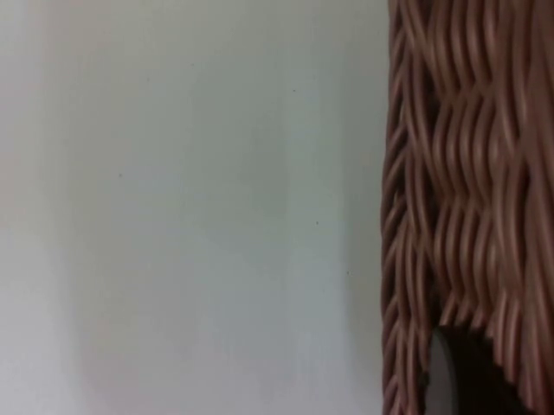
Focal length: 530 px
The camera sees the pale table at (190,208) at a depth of 10 inches.
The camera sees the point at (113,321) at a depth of 9 inches.
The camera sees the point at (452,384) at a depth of 5 inches.
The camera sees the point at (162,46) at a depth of 9 inches.
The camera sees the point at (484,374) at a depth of 5 inches.
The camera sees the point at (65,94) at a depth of 8 inches.
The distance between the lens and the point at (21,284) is 8 inches.
